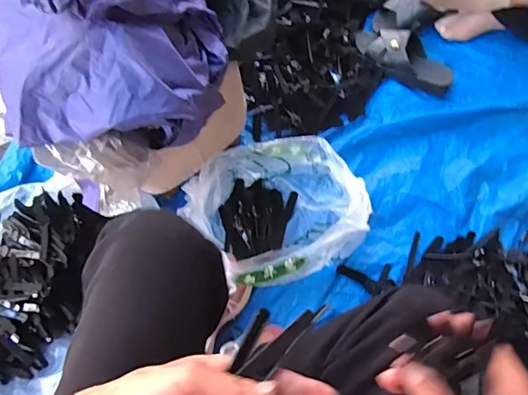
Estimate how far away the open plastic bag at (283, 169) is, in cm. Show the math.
Edge pixels: (178, 210), (371, 210)
Actual size parallel to the image plane ≈ 34.8 cm
Apparent size = 371 − 178 = 193 px
Focal length ≈ 450 px
Distance = focal length × actual size ÷ apparent size = 450 × 34.8 ÷ 193 = 81.1 cm
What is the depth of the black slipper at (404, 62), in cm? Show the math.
Edge pixels: (368, 31), (442, 96)
Actual size parallel to the image plane ≈ 21.1 cm
Apparent size = √((442 − 368)² + (96 − 31)²) = 98 px
Distance = focal length × actual size ÷ apparent size = 450 × 21.1 ÷ 98 = 96.9 cm
